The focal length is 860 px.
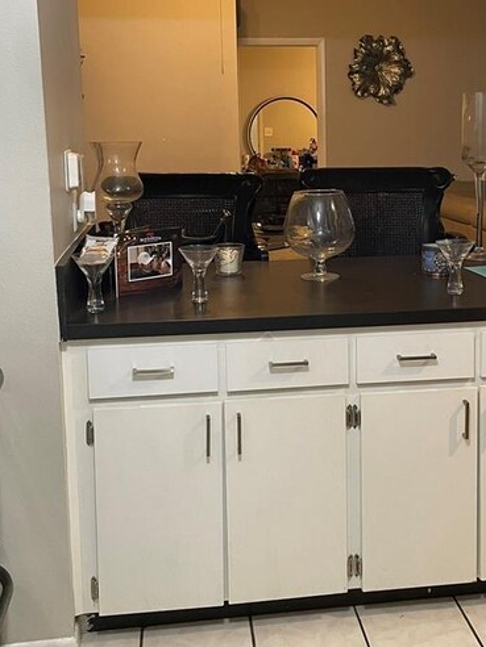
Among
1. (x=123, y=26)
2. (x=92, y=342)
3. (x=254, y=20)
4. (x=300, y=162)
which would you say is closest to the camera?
(x=92, y=342)

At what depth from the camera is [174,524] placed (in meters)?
2.34

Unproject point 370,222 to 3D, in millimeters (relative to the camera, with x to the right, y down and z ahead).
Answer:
(525, -414, 3502)

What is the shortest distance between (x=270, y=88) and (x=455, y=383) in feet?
23.1

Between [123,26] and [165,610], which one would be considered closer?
[165,610]

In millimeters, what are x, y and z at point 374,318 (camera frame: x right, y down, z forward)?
(347, -13, 2263)

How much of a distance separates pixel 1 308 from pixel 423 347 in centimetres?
108

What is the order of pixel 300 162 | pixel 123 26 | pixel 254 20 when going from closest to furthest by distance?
pixel 123 26 → pixel 254 20 → pixel 300 162

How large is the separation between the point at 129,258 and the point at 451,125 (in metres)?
5.23

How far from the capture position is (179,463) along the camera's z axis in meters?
2.31

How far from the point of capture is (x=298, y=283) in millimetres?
2654

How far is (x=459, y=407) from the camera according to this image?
7.68 feet

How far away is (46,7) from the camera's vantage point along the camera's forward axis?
84.2 inches

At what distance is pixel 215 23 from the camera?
513 centimetres

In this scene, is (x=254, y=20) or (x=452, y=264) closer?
(x=452, y=264)

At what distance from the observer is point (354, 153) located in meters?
7.07

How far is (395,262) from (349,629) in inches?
48.7

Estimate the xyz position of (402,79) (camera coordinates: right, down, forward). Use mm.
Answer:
(1312, -2017, 6927)

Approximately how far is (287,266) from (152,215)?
845 mm

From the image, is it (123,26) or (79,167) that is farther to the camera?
(123,26)

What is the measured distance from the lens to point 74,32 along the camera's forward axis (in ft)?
8.79

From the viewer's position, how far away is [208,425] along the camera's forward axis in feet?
7.51

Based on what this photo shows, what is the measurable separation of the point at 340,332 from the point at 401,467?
0.41 meters
